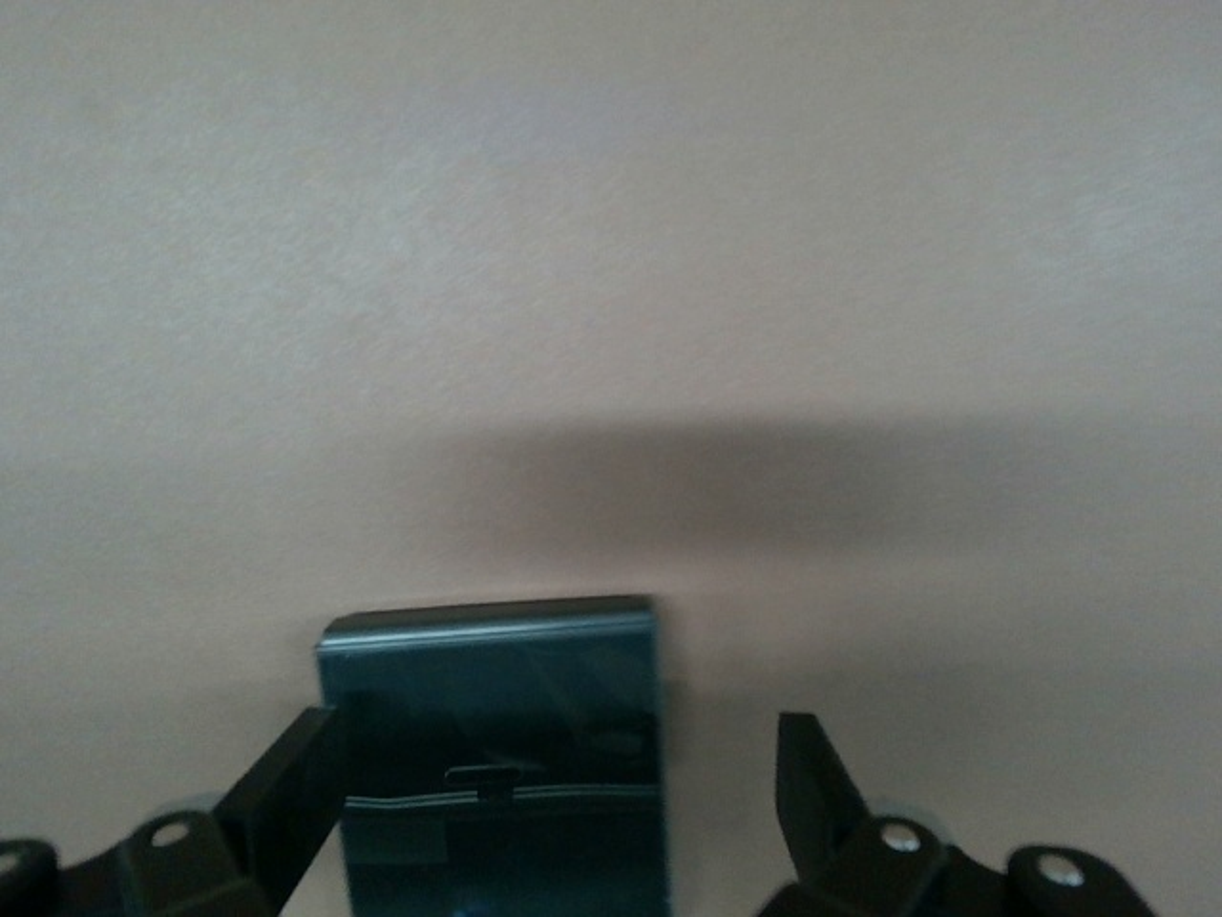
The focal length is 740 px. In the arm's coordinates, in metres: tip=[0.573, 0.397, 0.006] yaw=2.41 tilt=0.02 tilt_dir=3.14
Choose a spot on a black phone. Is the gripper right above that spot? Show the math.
Black phone: pixel (503, 746)
Going straight down, the gripper lands at: (567, 730)
Offset right in the image ≈ -0.013 m
Offset up in the image ≈ 0.000 m
Image right, in the arm's axes = (cos(yaw), sin(yaw)) = (cos(2.41), sin(2.41)) = (-0.744, 0.668)
Image up, in the arm's axes = (-sin(yaw), cos(yaw)) = (-0.668, -0.744)
Move = offset right × image right + offset up × image up = -0.013 × (-0.744, 0.668) + 0.000 × (-0.668, -0.744) = (0.010, -0.009) m
Target = tip + move = (0.573, 0.397) + (0.010, -0.009) = (0.583, 0.388) m
Distance to move = √(0.010² + (-0.009)²) = 0.013 m
Lined up (within 0.02 m)? 0.013 < 0.02, so yes
